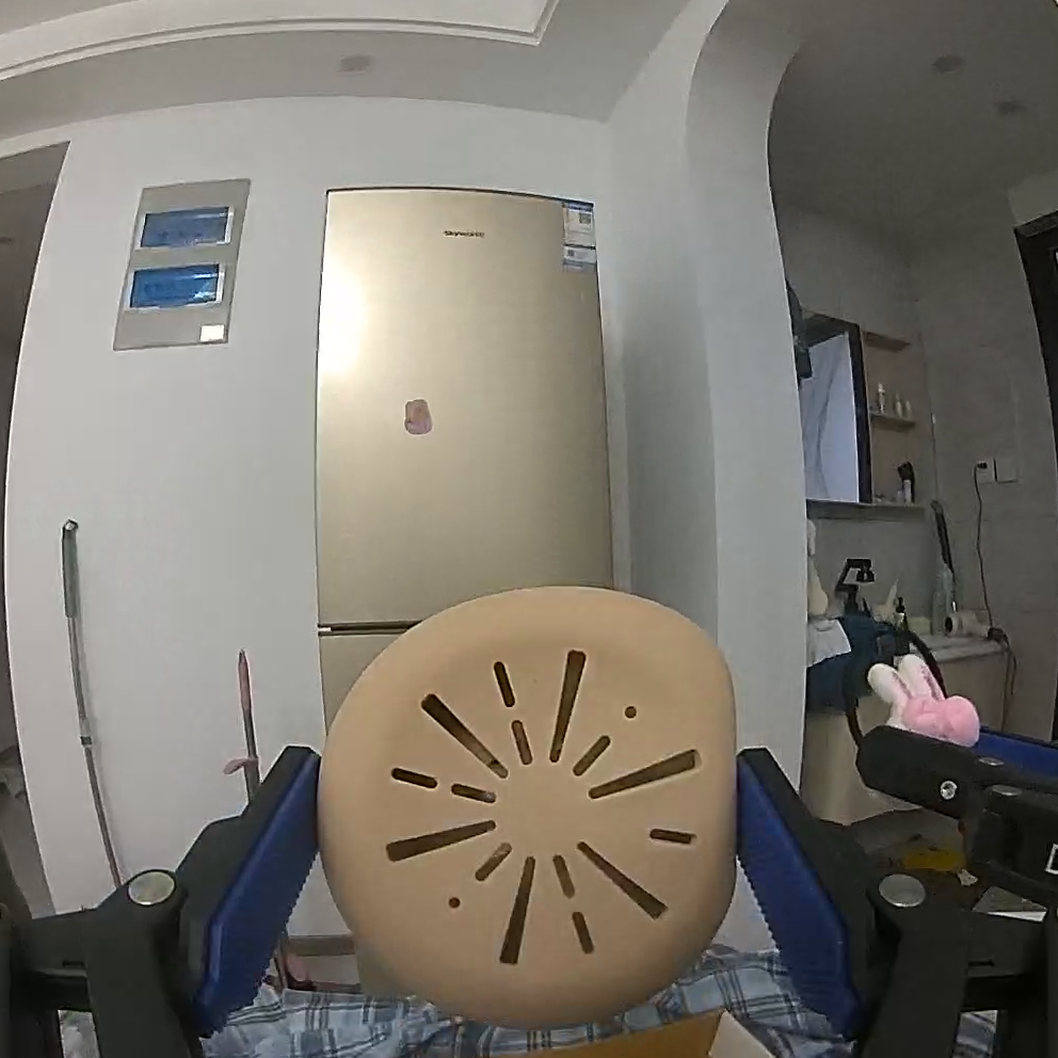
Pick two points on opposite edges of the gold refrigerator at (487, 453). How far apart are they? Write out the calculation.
Actual size ≈ 50.8 cm
Endpoints: (318, 455), (607, 453)
Size in pixels = sqrt((607 - 318)^2 + (455 - 453)^2) = 289 px
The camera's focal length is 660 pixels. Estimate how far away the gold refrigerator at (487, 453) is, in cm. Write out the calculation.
Depth = focal length * actual size / size in pixels = 660 * 50.8 / 289 = 116.0 cm
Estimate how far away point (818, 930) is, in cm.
6.5
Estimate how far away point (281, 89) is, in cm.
142.0
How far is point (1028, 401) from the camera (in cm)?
158.2
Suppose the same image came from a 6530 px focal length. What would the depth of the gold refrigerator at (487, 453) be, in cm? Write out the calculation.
Depth = focal length * actual size / size in pixels = 6530 * 50.8 / 289 = 1147.8 cm
